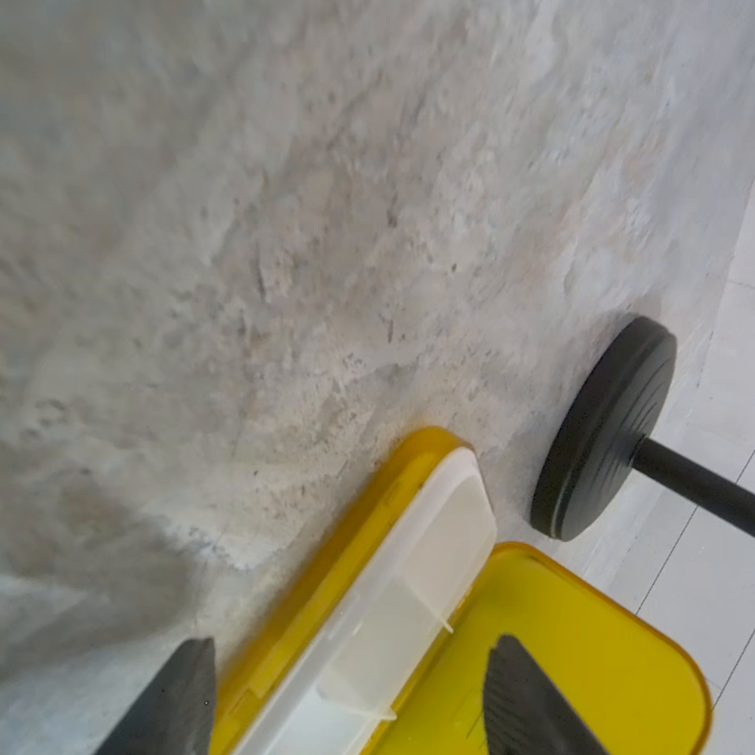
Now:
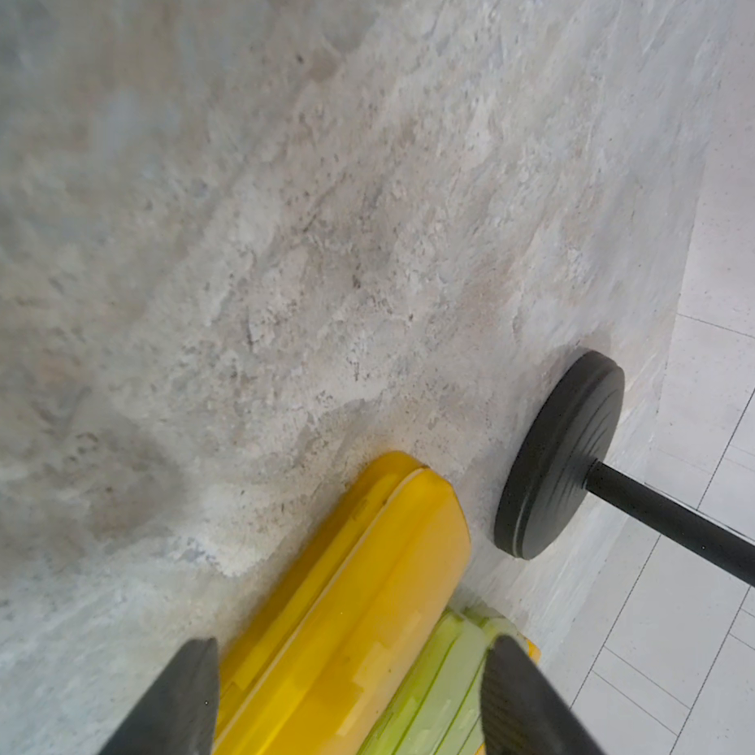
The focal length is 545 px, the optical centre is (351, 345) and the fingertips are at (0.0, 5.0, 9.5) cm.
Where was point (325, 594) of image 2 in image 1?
[354, 587]
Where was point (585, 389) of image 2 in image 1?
[636, 359]
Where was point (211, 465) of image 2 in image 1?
[216, 440]
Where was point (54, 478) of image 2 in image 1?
[10, 457]
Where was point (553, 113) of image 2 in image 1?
[624, 23]
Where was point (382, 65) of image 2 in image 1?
out of view
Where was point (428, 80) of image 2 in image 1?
out of view
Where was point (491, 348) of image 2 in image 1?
[539, 308]
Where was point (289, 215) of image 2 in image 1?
[310, 124]
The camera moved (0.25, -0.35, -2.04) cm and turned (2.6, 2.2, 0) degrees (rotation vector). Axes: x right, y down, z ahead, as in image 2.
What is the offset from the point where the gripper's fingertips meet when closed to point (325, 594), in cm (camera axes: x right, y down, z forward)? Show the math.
Same point in image 1: (354, 587)
Lens distortion: small, but non-square pixels can throw off triangulation
Depth by eye ≈ 13.7 cm
Right of the camera ≈ -0.6 cm
Down from the camera ≈ 5.8 cm
From the fingertips = (right, down, depth) - fingertips = (-0.6, 5.8, 13.7) - (0.0, 5.0, 9.5) = (-0.6, 0.8, 4.2) cm
Is that point where the fingertips would close? no
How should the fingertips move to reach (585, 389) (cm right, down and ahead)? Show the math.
Same point in image 1: (636, 359)
Lens distortion: small
Corrected for the turn = (636, 359) rotated by (-2.6, -2.2, 0) degrees = (610, 383)
Shift in x = 610 - 585 = 25 px
Pixels from centre = 610 - 351 = 259 px
Depth = (focal length · move right - pixels from centre · move ahead) / shift = (545 · 0.25 - 259 · (-2.04)) / 25 = (136.25 - (-528.36)) / 25 = 664.61 / 25 = 26.6 cm
Right of the camera ≈ 11.5 cm
Down from the camera ≈ 2.0 cm
From the fingertips = (right, down, depth) - fingertips = (11.5, 2.0, 26.6) - (0.0, 5.0, 9.5) = (11.5, -3.0, 17.1) cm
Is that point where the fingertips would close? no
